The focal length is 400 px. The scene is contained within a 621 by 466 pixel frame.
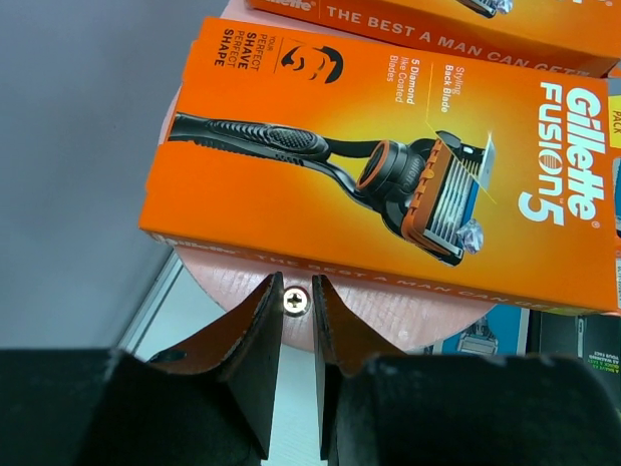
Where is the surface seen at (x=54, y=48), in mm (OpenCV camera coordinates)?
(-168, -121, 258)

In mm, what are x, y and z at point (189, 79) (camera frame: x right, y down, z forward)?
(-49, -62, 158)

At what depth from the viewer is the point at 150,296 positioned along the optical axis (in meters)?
0.523

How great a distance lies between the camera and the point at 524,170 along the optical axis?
0.147 metres

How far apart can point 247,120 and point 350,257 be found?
0.066 m

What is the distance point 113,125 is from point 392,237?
0.299 m

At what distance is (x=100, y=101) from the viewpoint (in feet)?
1.034

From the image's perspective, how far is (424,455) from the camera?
0.093 ft

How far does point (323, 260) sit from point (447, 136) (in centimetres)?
6.8

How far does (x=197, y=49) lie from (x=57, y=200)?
226 mm

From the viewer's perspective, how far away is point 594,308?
133 millimetres

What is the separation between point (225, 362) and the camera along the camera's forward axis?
0.068 m

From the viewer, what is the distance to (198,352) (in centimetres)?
7.5

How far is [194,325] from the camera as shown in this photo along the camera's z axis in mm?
509

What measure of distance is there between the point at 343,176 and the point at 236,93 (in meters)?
0.055

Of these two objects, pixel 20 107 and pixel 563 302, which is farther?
pixel 20 107

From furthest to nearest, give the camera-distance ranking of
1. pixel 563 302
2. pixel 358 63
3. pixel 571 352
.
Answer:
pixel 571 352
pixel 358 63
pixel 563 302

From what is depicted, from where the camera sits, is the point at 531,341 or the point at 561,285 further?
the point at 531,341

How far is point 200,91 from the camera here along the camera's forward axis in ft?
0.512

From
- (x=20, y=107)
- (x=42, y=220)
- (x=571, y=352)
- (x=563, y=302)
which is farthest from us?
(x=571, y=352)

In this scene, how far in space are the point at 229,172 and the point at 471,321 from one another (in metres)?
0.112

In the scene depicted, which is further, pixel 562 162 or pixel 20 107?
pixel 20 107

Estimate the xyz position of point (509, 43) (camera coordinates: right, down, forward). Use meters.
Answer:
(0.087, -0.083, 0.170)
